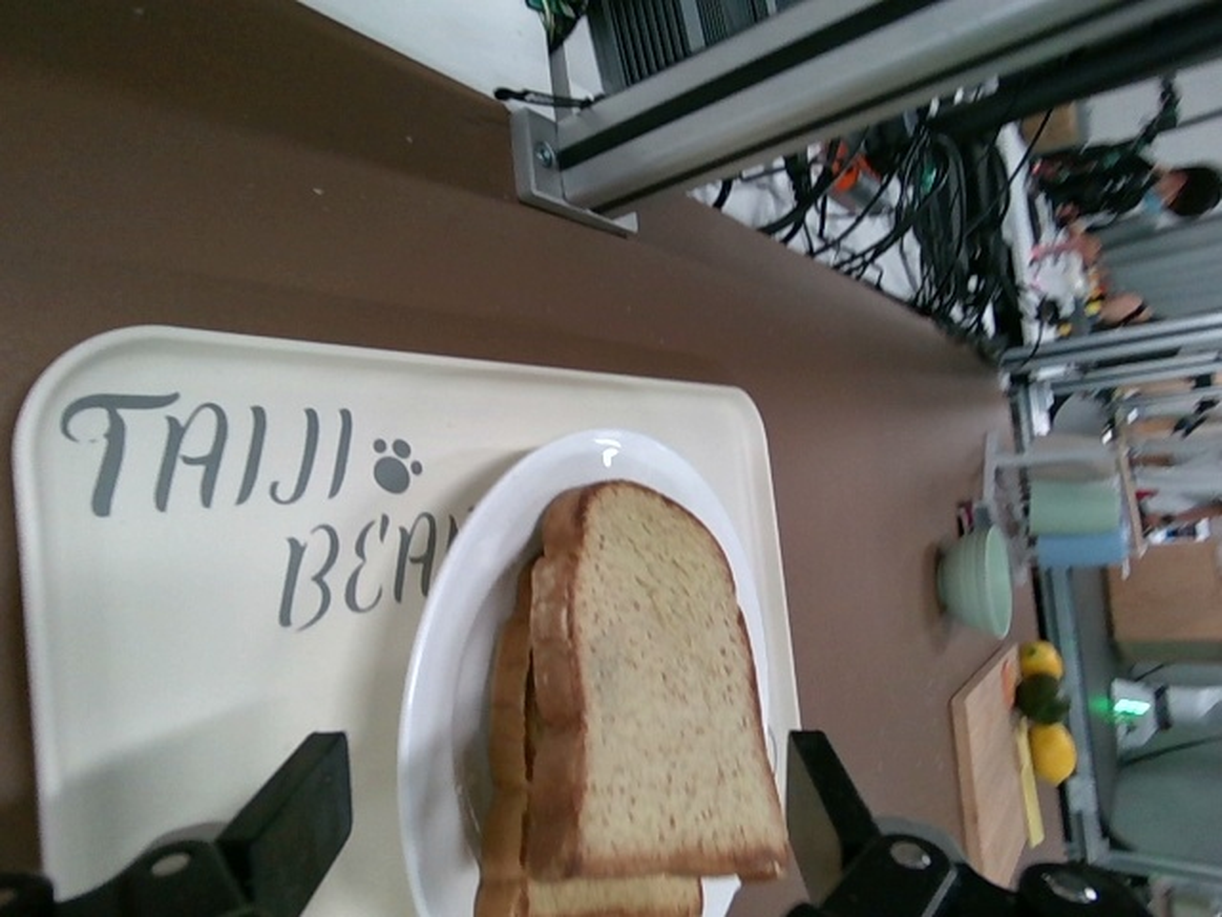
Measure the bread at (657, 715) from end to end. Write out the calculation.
Real size ≈ 13.5 cm
Opposite edges: (657, 493), (657, 872)
Size in pixels = 872 − 493 = 379 px
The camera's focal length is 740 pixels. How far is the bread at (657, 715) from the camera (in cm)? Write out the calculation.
Distance from the camera = focal length × real size ÷ size in pixels = 740 × 13.5 ÷ 379 = 26.4 cm
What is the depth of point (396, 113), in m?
0.274
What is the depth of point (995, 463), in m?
1.091
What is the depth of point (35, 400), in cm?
17.0
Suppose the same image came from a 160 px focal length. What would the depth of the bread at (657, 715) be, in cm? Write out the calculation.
Distance from the camera = focal length × real size ÷ size in pixels = 160 × 13.5 ÷ 379 = 5.7 cm
